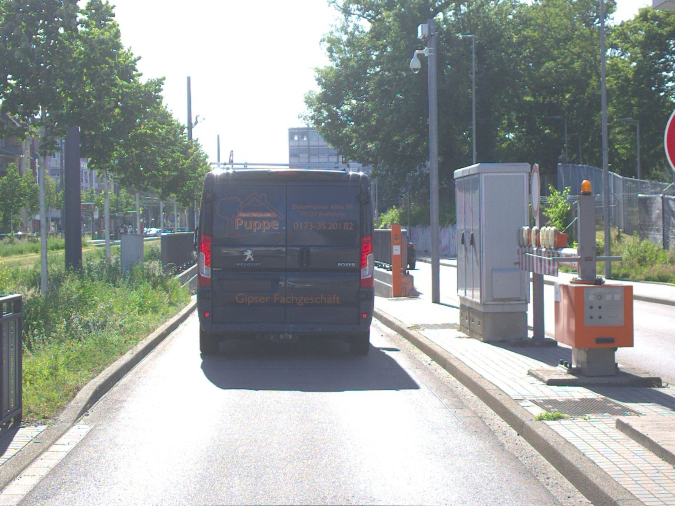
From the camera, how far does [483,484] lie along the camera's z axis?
842cm

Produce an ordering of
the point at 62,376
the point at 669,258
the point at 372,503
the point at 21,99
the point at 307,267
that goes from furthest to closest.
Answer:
the point at 669,258 > the point at 21,99 > the point at 307,267 > the point at 62,376 > the point at 372,503

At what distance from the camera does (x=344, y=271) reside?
1586cm

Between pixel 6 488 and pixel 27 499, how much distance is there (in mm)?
299

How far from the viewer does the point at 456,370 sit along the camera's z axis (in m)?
14.9

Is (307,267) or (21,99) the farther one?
(21,99)

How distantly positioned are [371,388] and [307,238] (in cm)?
307

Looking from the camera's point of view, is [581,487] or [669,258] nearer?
[581,487]

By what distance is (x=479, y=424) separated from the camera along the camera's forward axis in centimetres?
1083

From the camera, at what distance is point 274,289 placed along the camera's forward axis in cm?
1573

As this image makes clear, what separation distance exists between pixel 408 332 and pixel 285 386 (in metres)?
7.04

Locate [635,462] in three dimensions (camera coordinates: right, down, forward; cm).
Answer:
(172, 121, 840)

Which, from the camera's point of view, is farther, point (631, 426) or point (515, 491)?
point (631, 426)

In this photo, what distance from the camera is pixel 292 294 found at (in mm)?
15838

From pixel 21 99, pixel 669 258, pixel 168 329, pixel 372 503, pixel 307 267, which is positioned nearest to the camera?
pixel 372 503

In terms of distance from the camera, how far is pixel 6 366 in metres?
9.84

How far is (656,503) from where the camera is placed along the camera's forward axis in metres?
7.32

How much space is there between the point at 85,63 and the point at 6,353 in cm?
1489

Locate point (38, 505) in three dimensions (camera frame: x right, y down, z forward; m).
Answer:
(-1.58, 1.33, 7.62)

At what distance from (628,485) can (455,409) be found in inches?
156

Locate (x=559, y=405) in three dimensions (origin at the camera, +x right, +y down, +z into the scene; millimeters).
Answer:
(1699, 1158, 11090)

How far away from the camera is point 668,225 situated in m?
42.9

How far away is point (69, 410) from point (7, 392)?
4.08 feet
